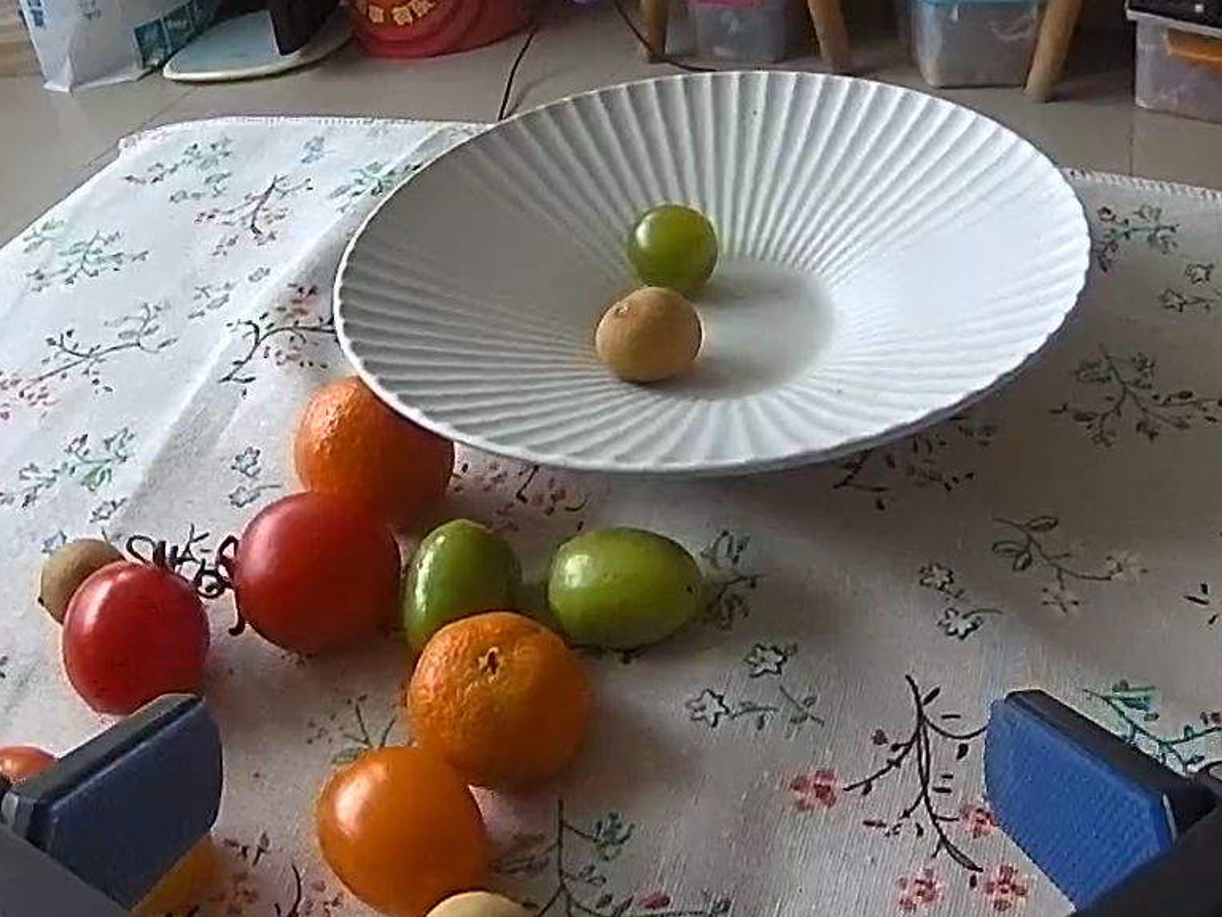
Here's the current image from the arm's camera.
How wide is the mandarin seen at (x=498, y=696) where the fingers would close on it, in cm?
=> That'd be about 3.8 cm.
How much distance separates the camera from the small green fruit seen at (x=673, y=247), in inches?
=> Roughly 13.6 in from the viewpoint.
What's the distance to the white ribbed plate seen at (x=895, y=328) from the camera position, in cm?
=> About 31.5 cm.
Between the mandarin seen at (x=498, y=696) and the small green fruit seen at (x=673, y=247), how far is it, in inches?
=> Looks like 6.4 in.
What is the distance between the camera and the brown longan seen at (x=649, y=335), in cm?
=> Close to 31.6 cm.
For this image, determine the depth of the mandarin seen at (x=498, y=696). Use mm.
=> Looks like 226 mm.
